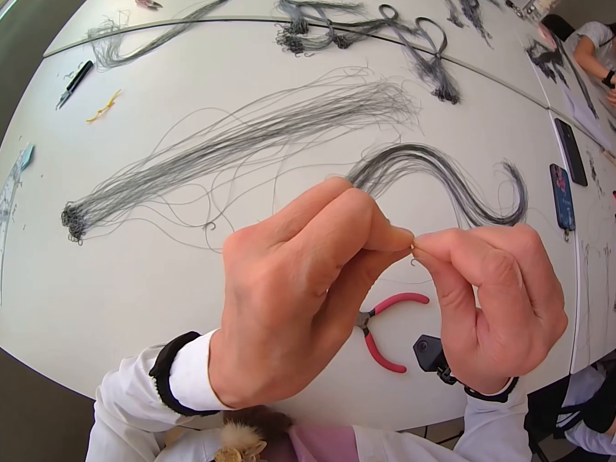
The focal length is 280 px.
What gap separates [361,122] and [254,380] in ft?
1.084

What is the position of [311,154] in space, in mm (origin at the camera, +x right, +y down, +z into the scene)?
(3, -91, 329)

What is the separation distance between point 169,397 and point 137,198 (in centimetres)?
24.3

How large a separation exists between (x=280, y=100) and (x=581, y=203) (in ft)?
2.138

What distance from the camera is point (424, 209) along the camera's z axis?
427mm

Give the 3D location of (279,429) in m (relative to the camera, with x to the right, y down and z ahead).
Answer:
(-0.032, 0.185, 0.214)

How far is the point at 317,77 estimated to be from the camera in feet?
1.163

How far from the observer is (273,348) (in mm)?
96

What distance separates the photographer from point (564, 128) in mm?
423

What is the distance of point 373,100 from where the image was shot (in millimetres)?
355

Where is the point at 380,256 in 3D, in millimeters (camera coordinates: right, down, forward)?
(32, 11, 120)

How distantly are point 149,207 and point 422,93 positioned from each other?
414 mm

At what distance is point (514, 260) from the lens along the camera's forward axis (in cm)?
8.3

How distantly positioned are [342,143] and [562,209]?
0.448m

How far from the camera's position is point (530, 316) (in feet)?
0.256

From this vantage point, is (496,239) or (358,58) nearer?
(496,239)

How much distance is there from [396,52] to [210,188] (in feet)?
1.217

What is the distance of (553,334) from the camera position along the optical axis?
0.076m

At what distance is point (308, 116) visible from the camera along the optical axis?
1.108 ft
